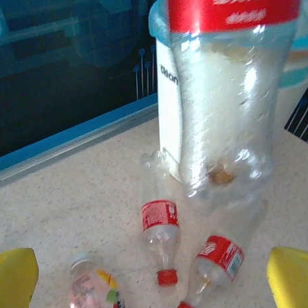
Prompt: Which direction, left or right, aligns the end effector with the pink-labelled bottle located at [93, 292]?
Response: Left, that's it.

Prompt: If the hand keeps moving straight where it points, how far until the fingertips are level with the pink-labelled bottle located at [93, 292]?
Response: 16.0 centimeters or so.

